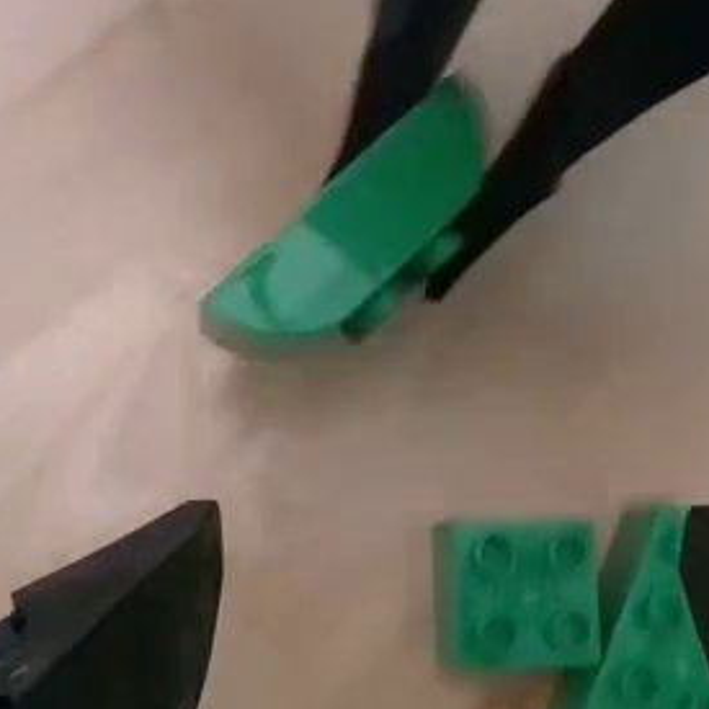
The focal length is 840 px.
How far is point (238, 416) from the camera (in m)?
0.192
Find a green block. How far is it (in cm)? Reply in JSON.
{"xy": [519, 620], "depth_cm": 17.5}
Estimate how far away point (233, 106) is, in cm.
20.4
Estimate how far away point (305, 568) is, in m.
0.188
